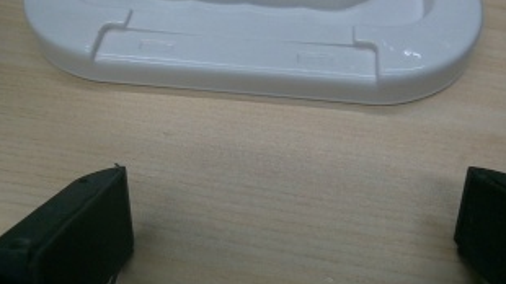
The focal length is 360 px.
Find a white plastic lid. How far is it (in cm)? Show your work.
Position in the image: (257, 35)
Edge pixels: (36, 32), (479, 32)
Size in pixels = 479 - 36 = 443 px
Actual size ~ 15.0 cm
Depth = focal length * actual size / size in pixels = 360 * 15.0 / 443 = 12.2 cm
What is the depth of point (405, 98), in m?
0.12
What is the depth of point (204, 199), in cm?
10.6
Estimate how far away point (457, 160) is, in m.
0.11
